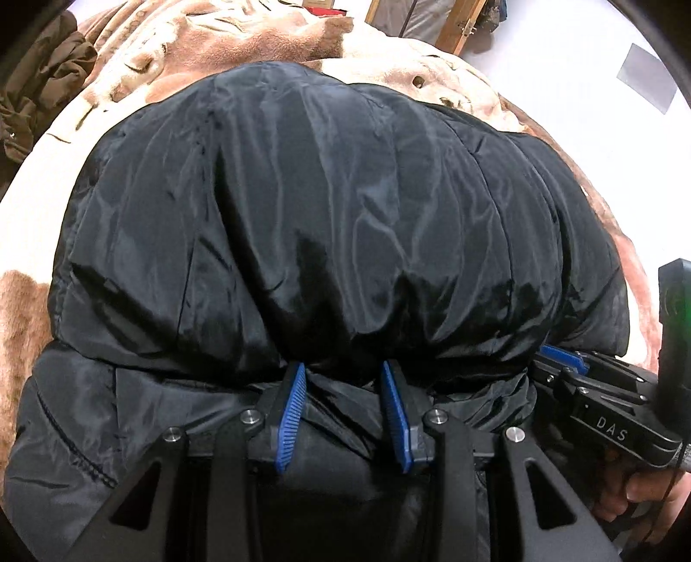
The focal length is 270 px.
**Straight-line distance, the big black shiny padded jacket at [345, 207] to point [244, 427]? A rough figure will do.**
84 millimetres

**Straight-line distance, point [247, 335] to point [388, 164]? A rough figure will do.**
94 millimetres

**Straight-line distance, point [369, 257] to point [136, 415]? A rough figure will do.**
115 millimetres

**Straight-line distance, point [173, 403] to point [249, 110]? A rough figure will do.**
133 millimetres

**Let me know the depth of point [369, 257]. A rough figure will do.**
97 millimetres

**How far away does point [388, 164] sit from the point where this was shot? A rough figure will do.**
105 millimetres

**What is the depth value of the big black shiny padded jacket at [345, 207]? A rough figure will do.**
96 millimetres

